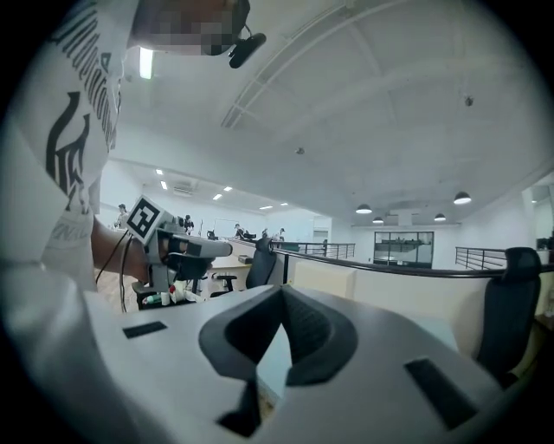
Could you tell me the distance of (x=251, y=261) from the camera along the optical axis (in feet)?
5.683

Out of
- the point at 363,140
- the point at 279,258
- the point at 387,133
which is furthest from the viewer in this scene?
the point at 363,140

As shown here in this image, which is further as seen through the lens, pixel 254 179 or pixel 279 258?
pixel 254 179

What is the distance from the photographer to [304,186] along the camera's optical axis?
4054 millimetres

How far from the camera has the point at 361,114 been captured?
1969mm

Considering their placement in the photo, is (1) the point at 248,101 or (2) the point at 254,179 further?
(2) the point at 254,179

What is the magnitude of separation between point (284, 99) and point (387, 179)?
4.350 metres

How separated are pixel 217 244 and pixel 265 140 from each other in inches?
139.82

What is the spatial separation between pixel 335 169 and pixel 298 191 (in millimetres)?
1544

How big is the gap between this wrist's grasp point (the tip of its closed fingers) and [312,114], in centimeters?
309.7

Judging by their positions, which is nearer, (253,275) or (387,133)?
(253,275)

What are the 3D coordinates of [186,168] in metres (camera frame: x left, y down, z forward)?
(1.866, -0.977, 2.107)

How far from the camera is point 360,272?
79.6 cm

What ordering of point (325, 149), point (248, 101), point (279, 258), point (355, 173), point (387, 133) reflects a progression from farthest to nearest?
point (355, 173) → point (325, 149) → point (387, 133) → point (248, 101) → point (279, 258)

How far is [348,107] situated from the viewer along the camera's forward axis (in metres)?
1.839

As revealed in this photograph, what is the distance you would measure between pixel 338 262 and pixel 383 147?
357.4cm

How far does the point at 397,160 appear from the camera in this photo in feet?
9.449

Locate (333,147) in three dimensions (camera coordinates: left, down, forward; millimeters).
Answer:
(-1405, -1931, 3149)

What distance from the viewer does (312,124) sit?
8.129 feet

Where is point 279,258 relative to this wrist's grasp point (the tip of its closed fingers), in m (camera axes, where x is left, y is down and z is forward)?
(0.025, 0.390, 1.287)

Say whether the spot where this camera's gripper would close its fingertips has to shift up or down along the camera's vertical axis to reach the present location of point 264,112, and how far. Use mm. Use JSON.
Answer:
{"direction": "up", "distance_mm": 2251}

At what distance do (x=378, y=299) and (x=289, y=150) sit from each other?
3.813 metres

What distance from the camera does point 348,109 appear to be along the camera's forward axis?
6.432 ft

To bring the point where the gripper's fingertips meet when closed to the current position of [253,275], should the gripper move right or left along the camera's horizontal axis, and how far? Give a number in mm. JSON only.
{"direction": "left", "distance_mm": 323}

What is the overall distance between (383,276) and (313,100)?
9.313 feet

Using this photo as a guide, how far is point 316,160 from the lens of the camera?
381.4 cm

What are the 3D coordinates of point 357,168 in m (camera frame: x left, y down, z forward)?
(-2.467, -1.648, 3.777)
